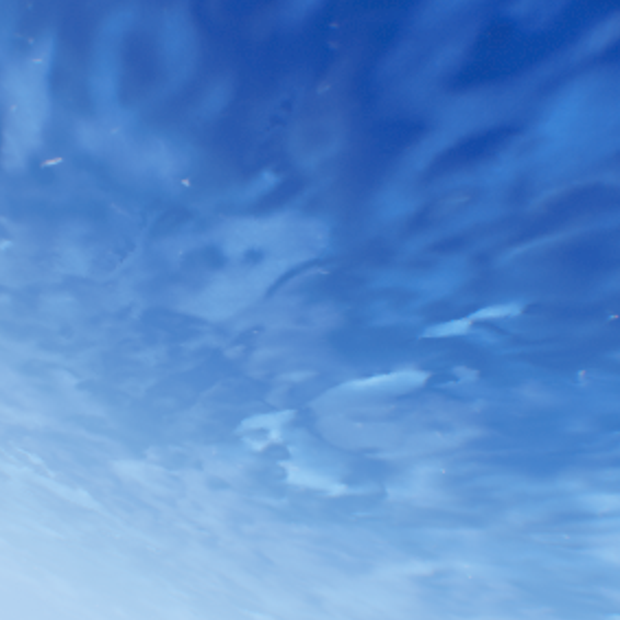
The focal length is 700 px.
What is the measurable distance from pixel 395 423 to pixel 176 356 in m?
4.82

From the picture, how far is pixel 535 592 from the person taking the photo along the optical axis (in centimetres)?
2097

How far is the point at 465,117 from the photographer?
8.65 m

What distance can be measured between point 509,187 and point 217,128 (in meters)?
3.74

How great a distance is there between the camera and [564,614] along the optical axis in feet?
71.4

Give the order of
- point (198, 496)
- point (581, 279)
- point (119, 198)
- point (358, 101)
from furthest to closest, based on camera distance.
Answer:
point (198, 496), point (119, 198), point (581, 279), point (358, 101)

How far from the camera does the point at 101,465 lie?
2335 cm

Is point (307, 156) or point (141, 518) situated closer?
point (307, 156)

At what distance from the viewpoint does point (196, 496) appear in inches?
905

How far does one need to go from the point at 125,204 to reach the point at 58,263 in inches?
116

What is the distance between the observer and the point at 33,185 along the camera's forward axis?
1148cm

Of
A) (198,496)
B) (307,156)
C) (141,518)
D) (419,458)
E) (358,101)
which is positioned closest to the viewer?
(358,101)

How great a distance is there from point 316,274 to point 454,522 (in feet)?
31.6

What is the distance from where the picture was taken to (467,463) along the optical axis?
15.7 m

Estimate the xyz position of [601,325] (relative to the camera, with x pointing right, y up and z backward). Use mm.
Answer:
(3939, -247, -11079)

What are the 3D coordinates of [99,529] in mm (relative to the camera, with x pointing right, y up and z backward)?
(-10002, -10406, -31521)

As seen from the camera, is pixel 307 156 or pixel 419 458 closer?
pixel 307 156

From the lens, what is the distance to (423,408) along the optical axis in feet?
46.9

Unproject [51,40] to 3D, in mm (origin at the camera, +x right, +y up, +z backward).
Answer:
(-3447, 3577, -8896)

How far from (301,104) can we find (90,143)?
3.47 m

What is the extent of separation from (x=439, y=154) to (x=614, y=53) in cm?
207

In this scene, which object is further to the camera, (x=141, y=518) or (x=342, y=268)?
(x=141, y=518)

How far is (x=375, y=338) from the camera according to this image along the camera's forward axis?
1274 centimetres
